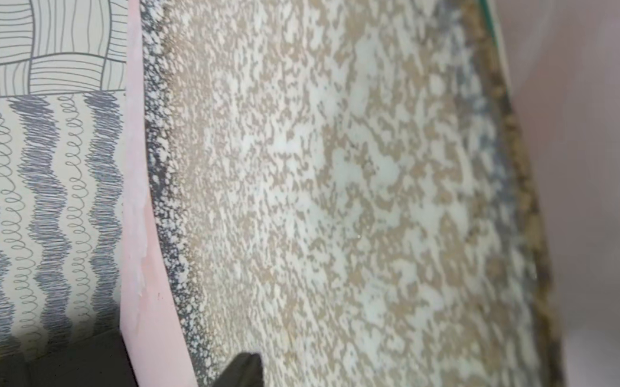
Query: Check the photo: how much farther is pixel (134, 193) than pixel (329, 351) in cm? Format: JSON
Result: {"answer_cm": 33.9}
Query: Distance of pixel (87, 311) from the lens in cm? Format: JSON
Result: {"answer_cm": 64.8}
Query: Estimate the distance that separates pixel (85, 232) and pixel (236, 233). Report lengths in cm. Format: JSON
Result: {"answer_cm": 43.6}
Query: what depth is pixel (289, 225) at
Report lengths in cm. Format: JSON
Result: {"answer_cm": 15.3}
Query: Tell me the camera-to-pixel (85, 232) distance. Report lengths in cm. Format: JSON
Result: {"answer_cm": 55.8}
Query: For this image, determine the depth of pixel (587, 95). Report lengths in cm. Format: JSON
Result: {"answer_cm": 8.1}
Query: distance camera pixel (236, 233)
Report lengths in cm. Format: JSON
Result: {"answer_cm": 19.7}
